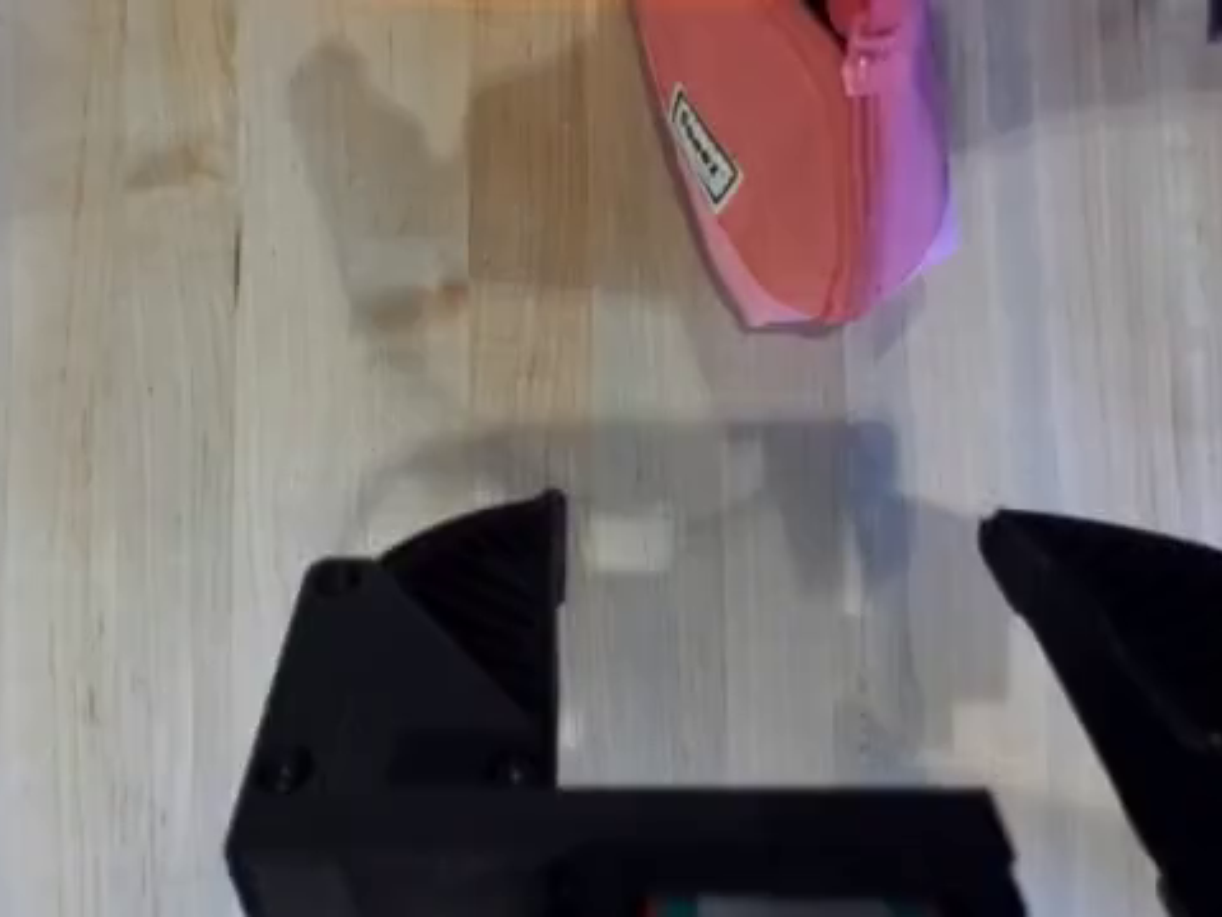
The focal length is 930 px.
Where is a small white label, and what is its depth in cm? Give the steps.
Position in the image: (714, 166)
Edge pixels: (672, 92), (730, 197)
Size in pixels = √((730 − 672)² + (197 − 92)²) = 120 px
Actual size ≈ 3.8 cm
Depth = focal length × actual size ÷ size in pixels = 930 × 3.8 ÷ 120 = 29.4 cm
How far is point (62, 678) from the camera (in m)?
0.352
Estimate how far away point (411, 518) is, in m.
0.344
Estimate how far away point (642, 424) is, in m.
0.339
